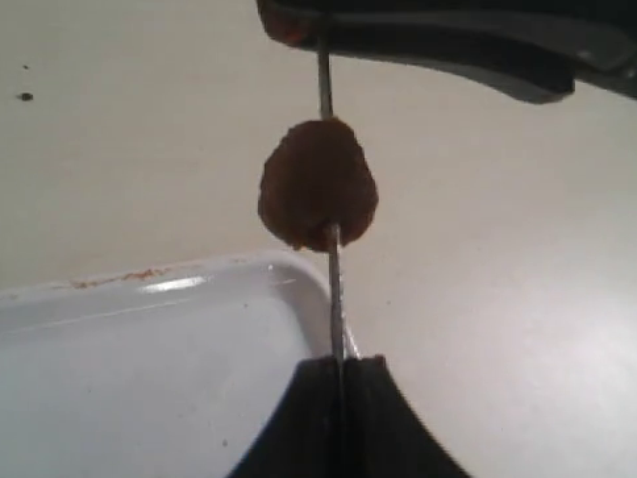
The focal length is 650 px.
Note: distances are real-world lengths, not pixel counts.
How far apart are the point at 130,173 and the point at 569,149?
0.369 metres

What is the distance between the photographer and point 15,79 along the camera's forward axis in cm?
29.5

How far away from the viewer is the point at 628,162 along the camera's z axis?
0.567 metres

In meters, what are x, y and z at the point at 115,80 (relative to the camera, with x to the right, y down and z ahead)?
(-0.100, -0.078, 0.323)

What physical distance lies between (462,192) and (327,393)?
0.340 m

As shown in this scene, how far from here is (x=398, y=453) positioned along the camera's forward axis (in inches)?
3.27

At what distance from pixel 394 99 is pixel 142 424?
277 millimetres

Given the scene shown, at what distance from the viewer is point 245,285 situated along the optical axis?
0.298 metres

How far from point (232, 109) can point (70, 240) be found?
0.405 ft

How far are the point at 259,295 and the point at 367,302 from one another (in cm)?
6.3

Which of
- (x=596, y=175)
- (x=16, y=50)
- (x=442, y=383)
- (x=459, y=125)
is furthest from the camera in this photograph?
(x=596, y=175)

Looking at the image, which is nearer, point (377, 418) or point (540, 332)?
point (377, 418)

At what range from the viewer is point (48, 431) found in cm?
22.8

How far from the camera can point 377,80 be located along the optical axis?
0.438 metres

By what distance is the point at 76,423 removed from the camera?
23.4 cm

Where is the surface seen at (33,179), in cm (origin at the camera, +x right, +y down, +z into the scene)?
(-11.9, -2.5, 27.5)

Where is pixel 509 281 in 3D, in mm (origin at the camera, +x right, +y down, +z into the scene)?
(119, 26, 401)

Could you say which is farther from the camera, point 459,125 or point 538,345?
point 459,125

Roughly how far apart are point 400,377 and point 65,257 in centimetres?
16.5

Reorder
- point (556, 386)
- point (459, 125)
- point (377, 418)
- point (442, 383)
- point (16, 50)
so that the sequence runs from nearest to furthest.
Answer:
point (377, 418) < point (16, 50) < point (442, 383) < point (556, 386) < point (459, 125)

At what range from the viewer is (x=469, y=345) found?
0.355 metres

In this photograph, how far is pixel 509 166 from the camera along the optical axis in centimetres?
46.7

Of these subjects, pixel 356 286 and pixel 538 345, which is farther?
pixel 538 345
